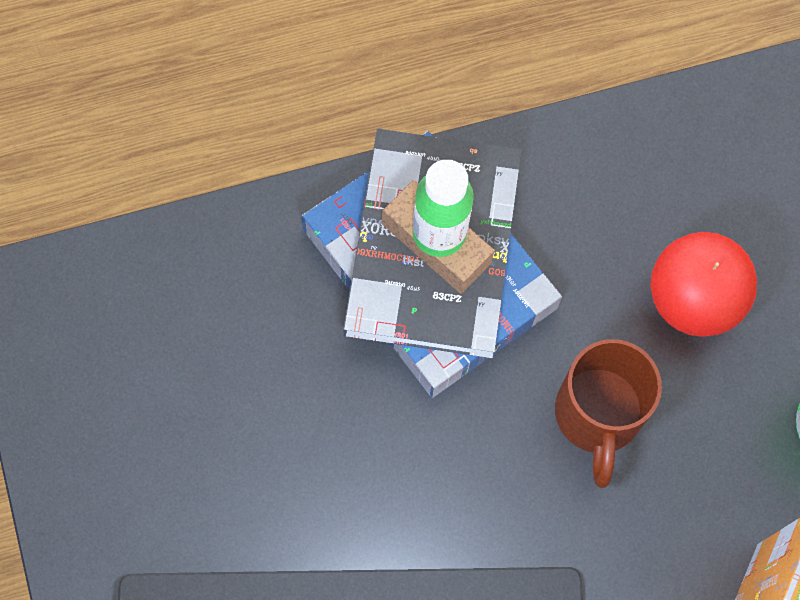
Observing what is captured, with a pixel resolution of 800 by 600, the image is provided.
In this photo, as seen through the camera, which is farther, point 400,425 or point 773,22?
point 773,22

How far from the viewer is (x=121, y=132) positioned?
2273 millimetres

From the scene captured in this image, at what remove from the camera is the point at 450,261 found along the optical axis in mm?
1171

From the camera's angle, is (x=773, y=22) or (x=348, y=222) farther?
(x=773, y=22)

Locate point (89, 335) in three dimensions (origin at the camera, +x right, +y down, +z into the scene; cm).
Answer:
(-25.4, 2.9, 123.3)

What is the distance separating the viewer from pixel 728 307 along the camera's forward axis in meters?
1.19

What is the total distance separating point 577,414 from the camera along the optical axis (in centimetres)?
114.8

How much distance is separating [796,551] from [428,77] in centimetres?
139.5

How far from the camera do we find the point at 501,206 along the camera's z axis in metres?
1.22

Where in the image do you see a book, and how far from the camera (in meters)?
(402, 278), 1.200 meters

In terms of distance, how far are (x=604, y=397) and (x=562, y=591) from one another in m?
0.16

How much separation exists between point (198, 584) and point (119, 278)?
26.4cm

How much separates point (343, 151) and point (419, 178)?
1058 mm

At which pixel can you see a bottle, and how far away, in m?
[442,209], 1.092 m

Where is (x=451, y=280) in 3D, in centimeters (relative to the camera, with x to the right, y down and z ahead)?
(4.1, -1.5, 118.8)

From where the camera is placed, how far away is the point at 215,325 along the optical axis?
1239 mm

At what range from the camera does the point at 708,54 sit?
92.14 inches

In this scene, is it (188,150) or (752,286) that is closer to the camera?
(752,286)

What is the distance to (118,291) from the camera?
124.5cm
